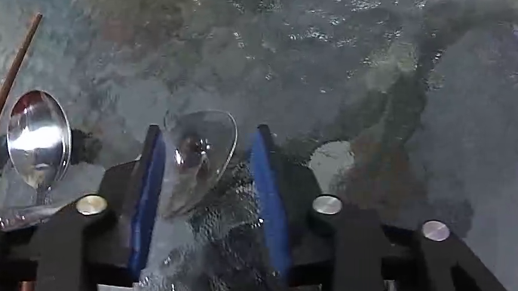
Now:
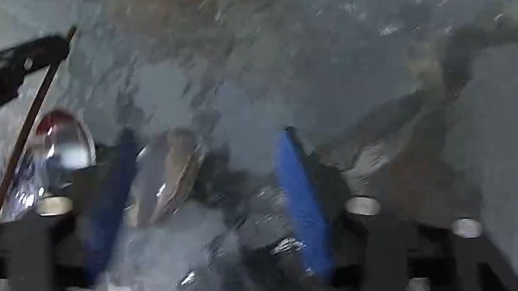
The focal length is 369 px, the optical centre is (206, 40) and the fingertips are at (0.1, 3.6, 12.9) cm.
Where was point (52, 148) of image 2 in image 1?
[26, 128]
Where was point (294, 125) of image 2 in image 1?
[266, 122]
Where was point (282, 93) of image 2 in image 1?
[251, 85]
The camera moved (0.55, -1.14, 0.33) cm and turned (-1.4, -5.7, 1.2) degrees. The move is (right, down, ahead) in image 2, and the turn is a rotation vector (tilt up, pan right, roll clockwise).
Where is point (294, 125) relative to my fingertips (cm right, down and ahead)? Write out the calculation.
Same point in image 1: (266, 122)
Lens distortion: small
With the camera's turn undone = (266, 122) rotated by (1.4, 5.7, -1.2) degrees = (306, 113)
Disparity in x = 306 − 294 = 12 px
Pixels from centre = 306 − 206 = 100 px
Depth = (focal length × move right − pixels from centre × move ahead) ÷ disparity = (369 × 0.55 − 100 × 0.33) ÷ 12 = (202.95 − 33) ÷ 12 = 169.95 ÷ 12 = 14.2 cm
Right of the camera ≈ 3.5 cm
Down from the camera ≈ 3.4 cm
Offset = (right, down, depth) − fingertips = (3.5, 3.4, 14.2) − (0.1, 3.6, 12.9) = (3.4, -0.2, 1.3) cm
Would closing now pinch that exact spot? maybe
